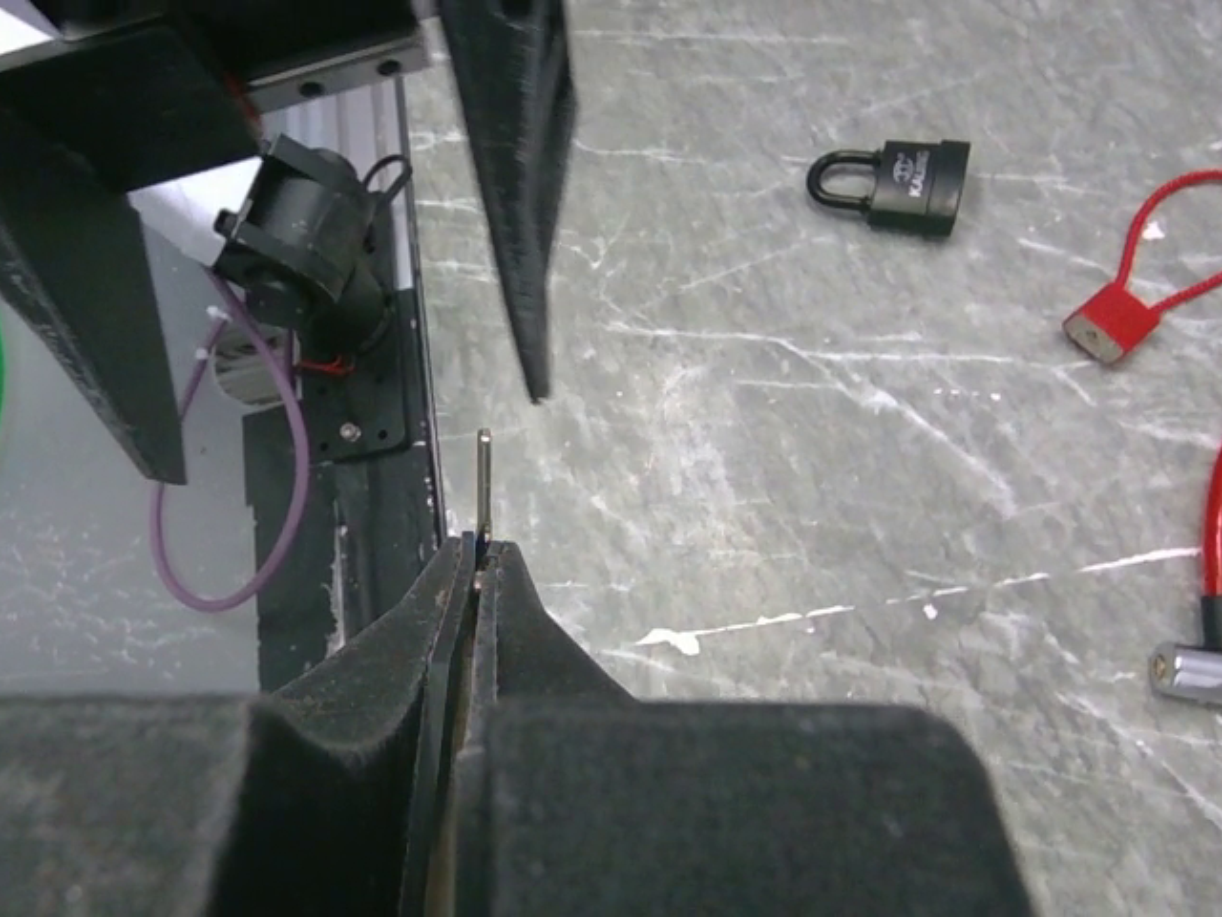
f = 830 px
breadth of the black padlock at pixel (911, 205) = 5.2 centimeters
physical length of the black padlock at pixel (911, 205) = 8.8 centimeters
